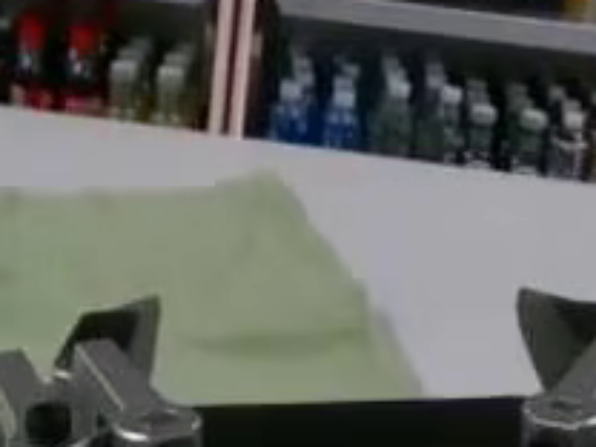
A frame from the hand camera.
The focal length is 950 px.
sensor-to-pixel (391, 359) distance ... 16.0 in
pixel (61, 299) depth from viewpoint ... 16.5 in
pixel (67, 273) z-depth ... 17.3 in
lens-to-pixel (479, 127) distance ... 56.7 in
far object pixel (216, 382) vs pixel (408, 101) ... Pixel (408, 101)
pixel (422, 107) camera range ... 57.5 in
